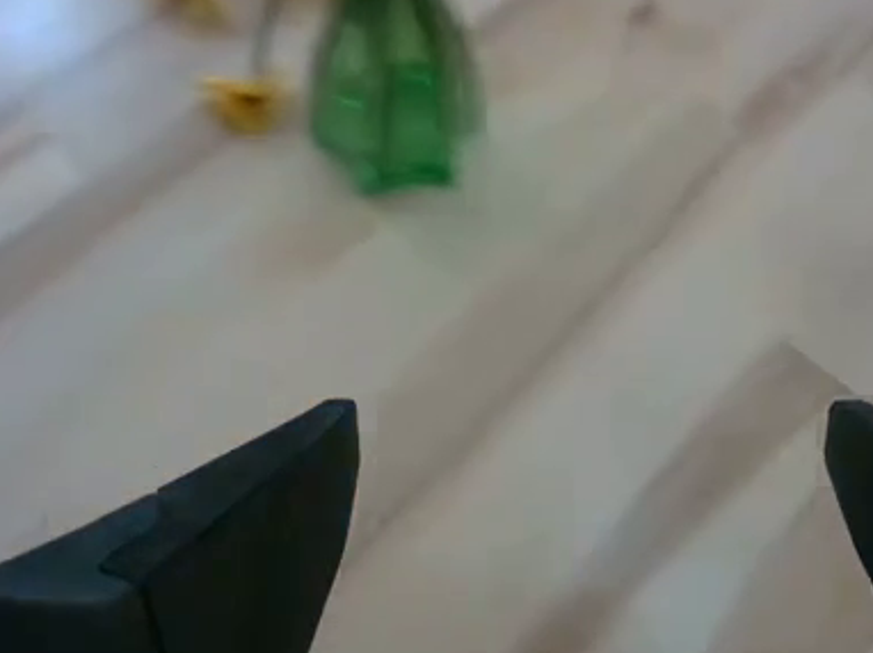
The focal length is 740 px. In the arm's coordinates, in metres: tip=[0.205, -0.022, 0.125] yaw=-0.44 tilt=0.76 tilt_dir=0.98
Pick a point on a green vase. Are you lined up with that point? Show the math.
Green vase: at (391, 76)
Going straight down, the gripper lands at: (503, 528)
Offset right in the picture ≈ -0.042 m
Offset up in the picture ≈ 0.135 m
Picture right, in the arm's axes = (cos(yaw), sin(yaw)) = (cos(-0.44), sin(-0.44)) = (0.905, -0.426)
Picture up, in the arm's axes = (-sin(yaw), cos(yaw)) = (0.426, 0.905)
Move = offset right × picture right + offset up × picture up = -0.042 × (0.905, -0.426) + 0.135 × (0.426, 0.905) = (0.020, 0.140) m
Target = tip + move = (0.205, -0.022) + (0.020, 0.140) = (0.225, 0.118) m
Distance to move = √(0.020² + 0.140²) = 0.141 m
Lined up (within 0.02 m)? 0.141 ≥ 0.02, so no
